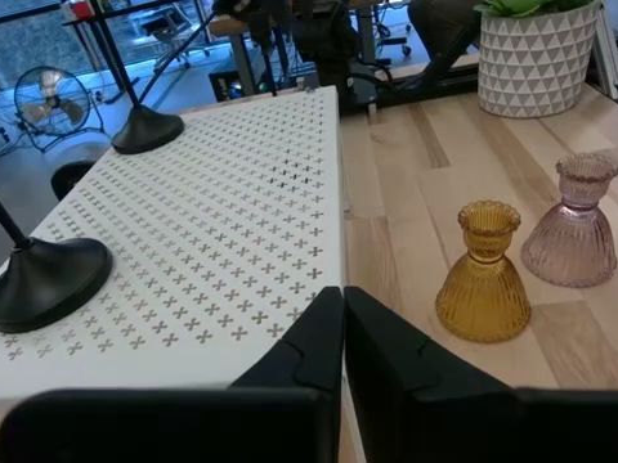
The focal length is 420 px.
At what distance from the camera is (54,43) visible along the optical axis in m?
4.139

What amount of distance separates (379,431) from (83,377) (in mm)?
155

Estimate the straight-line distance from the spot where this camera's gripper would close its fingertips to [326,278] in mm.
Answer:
86

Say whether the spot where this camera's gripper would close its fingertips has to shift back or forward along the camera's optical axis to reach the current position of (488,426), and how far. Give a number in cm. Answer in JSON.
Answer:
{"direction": "back", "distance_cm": 7.1}

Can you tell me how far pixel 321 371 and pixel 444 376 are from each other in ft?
0.060

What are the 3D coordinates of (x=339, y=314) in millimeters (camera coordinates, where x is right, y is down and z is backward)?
(6, 17, -87)

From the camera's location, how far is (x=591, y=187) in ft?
1.009

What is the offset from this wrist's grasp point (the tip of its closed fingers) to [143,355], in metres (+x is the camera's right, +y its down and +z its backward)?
(-0.081, 0.034, -0.071)

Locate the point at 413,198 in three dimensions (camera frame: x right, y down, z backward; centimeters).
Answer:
(12.4, -3.9, -49.6)

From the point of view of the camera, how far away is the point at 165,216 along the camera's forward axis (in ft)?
0.908

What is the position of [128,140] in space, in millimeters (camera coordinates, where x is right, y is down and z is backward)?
(-170, -85, -391)

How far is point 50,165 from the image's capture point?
133.52 inches

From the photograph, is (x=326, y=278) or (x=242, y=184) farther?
(x=242, y=184)

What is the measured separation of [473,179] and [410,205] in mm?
87

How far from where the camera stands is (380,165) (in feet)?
1.898

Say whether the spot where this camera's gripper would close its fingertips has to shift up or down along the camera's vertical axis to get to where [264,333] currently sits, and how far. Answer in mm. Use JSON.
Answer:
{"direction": "down", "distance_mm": 23}

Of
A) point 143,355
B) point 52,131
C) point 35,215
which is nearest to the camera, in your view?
point 143,355

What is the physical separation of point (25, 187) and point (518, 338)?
11.963ft

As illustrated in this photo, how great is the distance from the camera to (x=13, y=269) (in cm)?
22.0

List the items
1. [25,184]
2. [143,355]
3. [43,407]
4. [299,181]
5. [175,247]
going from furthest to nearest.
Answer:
[25,184]
[299,181]
[175,247]
[143,355]
[43,407]

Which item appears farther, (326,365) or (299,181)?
(299,181)

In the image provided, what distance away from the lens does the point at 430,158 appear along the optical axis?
0.564 metres

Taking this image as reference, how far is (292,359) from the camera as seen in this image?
67 mm

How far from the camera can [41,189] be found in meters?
2.998

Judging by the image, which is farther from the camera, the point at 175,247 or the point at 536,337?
the point at 536,337

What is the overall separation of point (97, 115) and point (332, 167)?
4.242 meters

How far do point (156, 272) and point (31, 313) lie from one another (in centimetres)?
6.3
